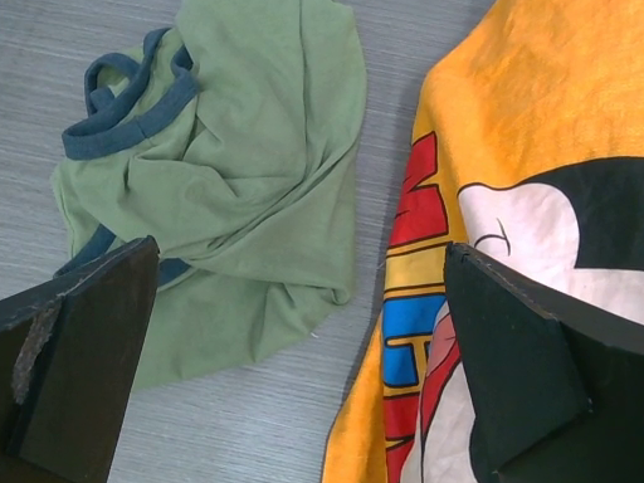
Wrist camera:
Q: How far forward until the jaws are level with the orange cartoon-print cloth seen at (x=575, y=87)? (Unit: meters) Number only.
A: 0.132
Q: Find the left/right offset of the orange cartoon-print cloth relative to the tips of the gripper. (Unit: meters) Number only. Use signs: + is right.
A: 0.147
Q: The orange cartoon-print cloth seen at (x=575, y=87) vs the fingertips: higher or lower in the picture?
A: higher
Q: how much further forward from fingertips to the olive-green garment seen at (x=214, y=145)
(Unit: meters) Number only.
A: 0.155
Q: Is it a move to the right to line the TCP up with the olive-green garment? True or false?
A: false
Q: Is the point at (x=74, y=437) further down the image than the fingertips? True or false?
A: true
